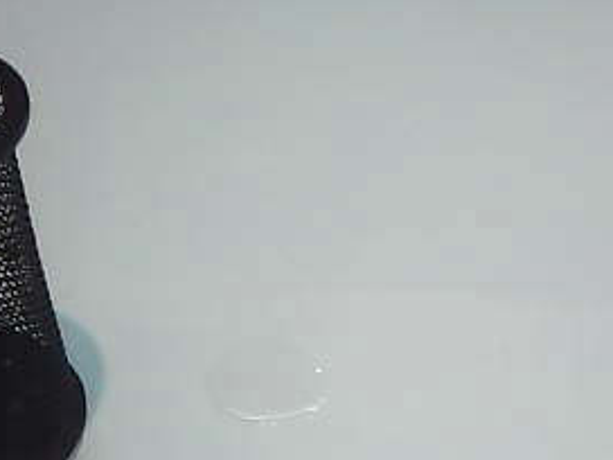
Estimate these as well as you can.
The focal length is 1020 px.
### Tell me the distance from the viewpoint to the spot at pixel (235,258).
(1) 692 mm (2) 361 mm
(2)

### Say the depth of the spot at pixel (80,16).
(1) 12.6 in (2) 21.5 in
(2)

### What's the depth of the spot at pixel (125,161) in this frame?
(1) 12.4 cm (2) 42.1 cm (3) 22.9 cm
(2)

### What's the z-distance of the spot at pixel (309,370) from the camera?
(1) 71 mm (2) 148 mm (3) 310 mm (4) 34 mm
(3)

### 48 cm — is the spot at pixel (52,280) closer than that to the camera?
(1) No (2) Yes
(2)

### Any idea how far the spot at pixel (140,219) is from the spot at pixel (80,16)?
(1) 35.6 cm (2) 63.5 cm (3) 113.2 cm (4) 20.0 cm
(4)

